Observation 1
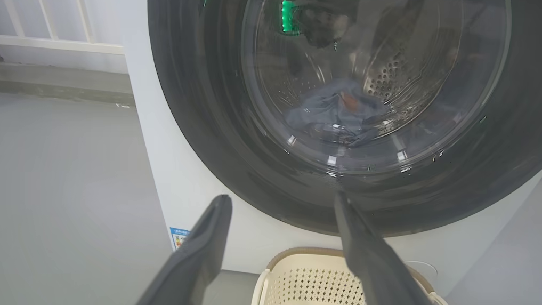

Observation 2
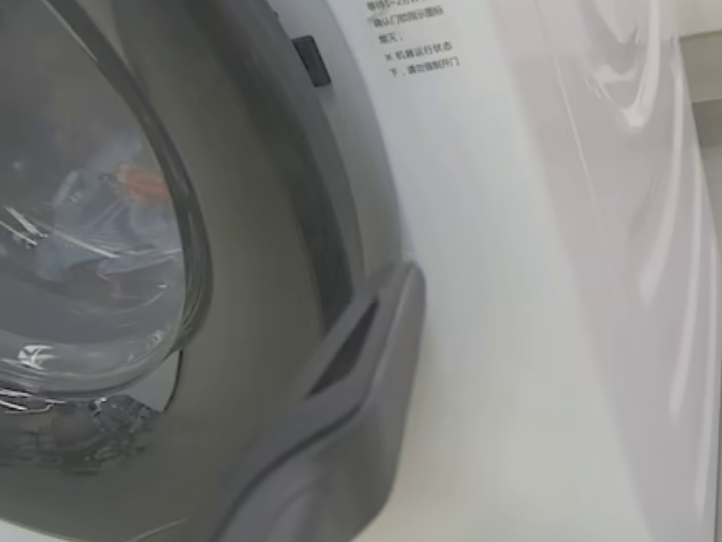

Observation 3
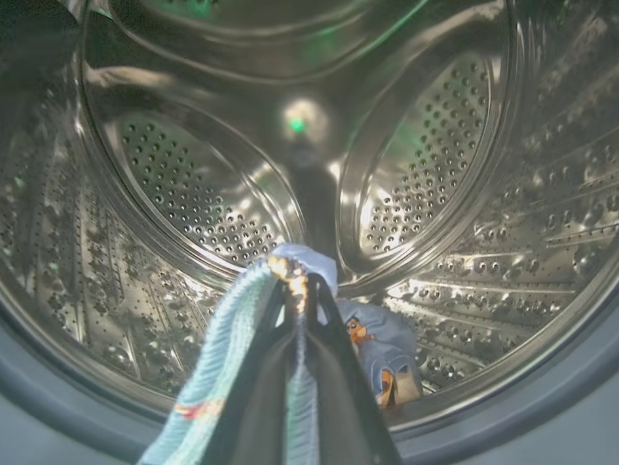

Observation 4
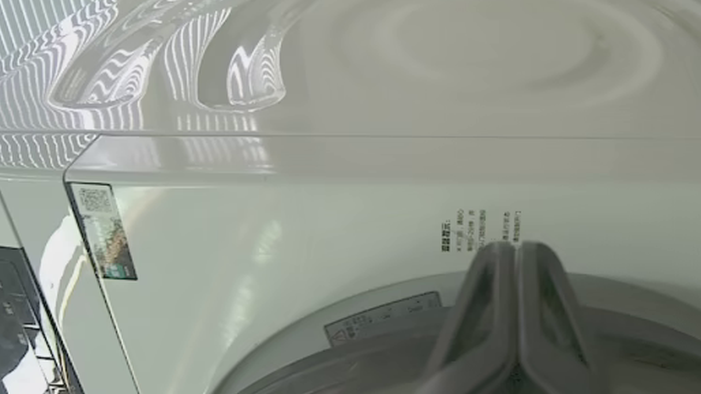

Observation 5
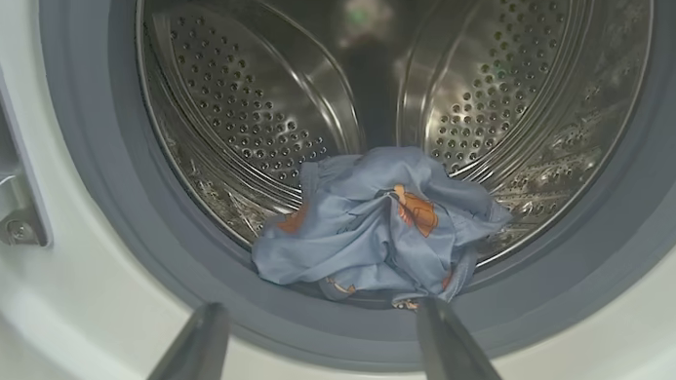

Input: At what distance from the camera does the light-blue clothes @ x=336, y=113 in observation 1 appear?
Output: The camera is 417 millimetres from the light-blue clothes @ x=336, y=113 in observation 1.
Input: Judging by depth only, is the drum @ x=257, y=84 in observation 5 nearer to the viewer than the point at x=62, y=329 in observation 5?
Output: no
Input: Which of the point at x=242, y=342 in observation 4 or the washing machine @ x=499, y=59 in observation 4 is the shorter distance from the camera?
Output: Should be the point at x=242, y=342 in observation 4.
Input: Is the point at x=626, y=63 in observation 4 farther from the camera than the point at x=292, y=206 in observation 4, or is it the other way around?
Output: My answer is the point at x=626, y=63 in observation 4.
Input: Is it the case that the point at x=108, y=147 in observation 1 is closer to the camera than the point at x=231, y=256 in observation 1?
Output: no
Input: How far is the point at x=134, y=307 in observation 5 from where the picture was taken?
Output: 275 millimetres or so.
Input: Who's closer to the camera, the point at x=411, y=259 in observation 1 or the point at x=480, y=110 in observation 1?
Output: The nearer one is the point at x=480, y=110 in observation 1.
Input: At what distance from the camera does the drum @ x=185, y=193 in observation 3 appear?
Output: It's 424 millimetres away.
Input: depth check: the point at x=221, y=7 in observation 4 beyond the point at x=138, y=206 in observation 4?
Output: yes
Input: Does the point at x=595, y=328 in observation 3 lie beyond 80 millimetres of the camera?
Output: yes
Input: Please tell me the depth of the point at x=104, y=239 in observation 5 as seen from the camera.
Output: Looks like 256 millimetres.
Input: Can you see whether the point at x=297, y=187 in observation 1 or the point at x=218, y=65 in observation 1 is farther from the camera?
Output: The point at x=297, y=187 in observation 1 is more distant.
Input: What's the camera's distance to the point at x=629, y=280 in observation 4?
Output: Roughly 386 millimetres.
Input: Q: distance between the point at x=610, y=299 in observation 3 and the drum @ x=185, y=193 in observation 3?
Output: Close to 424 millimetres.
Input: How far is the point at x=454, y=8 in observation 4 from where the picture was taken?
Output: The camera is 641 millimetres from the point at x=454, y=8 in observation 4.
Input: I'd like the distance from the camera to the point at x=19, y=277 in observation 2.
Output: Approximately 594 millimetres.
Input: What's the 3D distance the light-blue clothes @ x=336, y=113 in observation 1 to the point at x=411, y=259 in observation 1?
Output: 313 millimetres or so.
